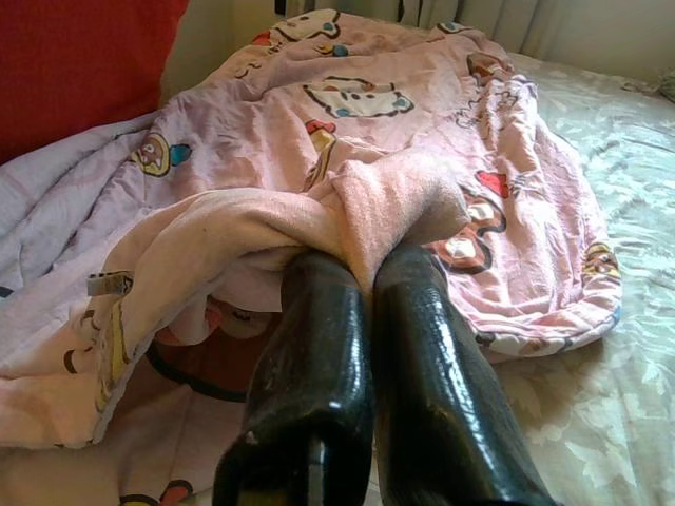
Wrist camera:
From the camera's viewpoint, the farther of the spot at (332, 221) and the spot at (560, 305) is the spot at (560, 305).
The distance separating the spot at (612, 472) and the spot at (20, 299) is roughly 21in.
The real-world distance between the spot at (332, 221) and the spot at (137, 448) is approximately 12in.
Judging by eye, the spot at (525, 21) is 46in from the camera.
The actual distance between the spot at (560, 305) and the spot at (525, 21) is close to 41in.
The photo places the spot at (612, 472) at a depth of 15in.
